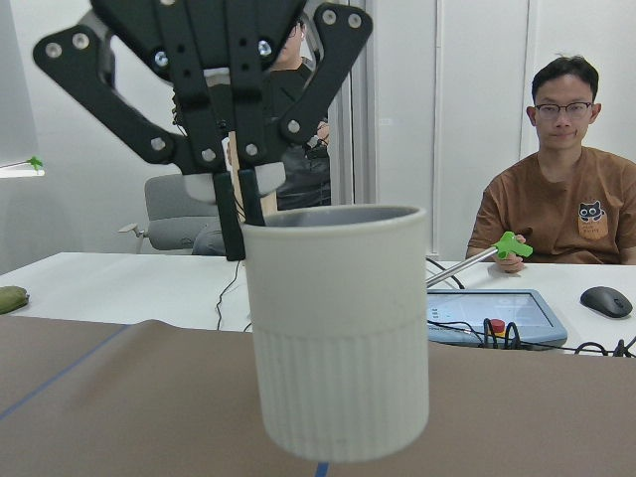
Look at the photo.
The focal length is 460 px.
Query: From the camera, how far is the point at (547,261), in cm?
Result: 144.7 cm
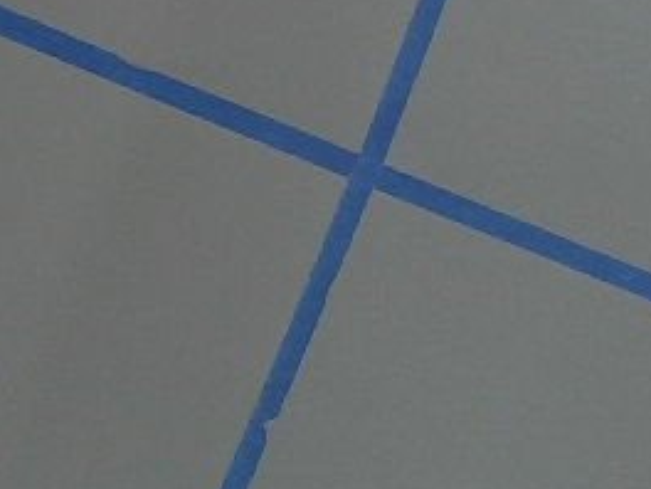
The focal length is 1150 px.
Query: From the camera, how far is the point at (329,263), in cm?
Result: 43.5 cm
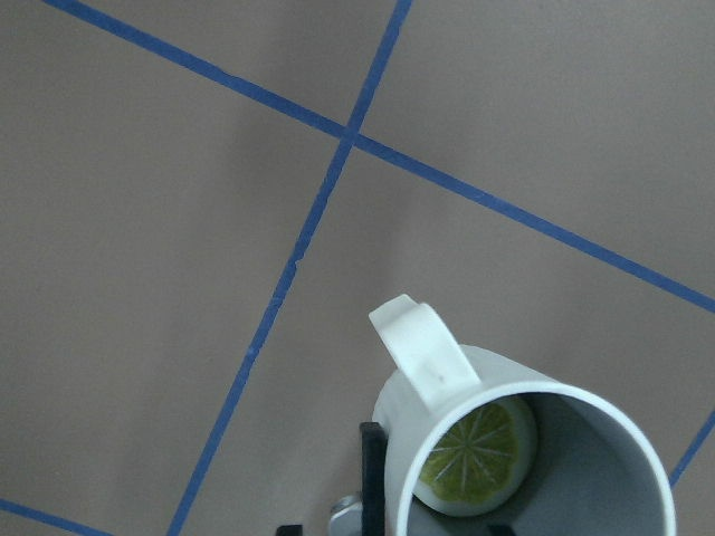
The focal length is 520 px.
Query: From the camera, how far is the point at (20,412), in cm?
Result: 41.6 cm
